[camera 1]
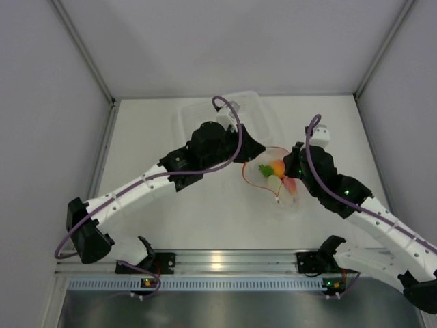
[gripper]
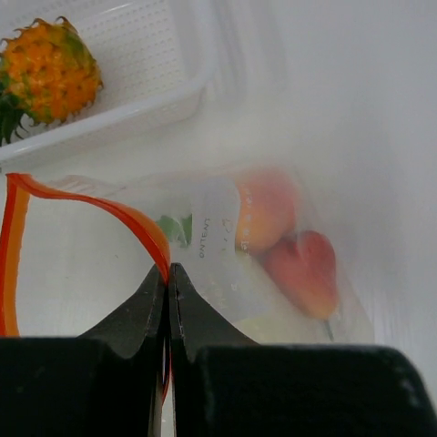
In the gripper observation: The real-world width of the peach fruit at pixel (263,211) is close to 58 millimeters.
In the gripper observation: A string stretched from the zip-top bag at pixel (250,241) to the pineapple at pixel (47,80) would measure 266 millimeters.
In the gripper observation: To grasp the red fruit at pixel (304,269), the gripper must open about 80 millimeters.
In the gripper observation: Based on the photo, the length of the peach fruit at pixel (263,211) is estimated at 87 millimeters.
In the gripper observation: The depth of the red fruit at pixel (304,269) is 344 millimeters.
